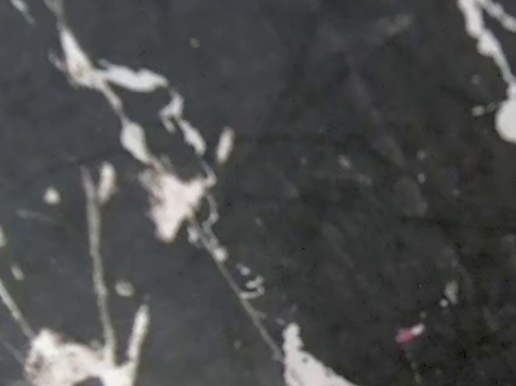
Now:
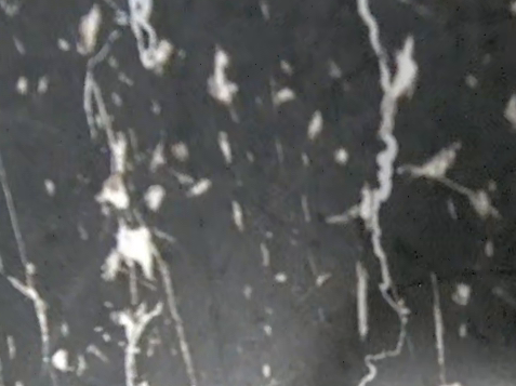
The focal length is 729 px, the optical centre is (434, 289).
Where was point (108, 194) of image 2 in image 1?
out of view
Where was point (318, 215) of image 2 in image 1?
out of view
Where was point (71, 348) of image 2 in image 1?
out of view
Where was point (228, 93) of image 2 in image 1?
out of view
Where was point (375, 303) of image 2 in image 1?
out of view
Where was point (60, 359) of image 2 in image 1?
out of view
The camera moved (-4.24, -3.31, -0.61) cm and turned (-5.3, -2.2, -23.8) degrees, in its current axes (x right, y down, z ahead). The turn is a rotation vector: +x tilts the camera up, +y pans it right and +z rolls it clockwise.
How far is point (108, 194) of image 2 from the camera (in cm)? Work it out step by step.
In image 1: out of view, so can't triangulate
Depth by eye ≈ 9.9 cm
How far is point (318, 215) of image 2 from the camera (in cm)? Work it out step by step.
In image 1: out of view, so can't triangulate
Depth by eye ≈ 9.1 cm
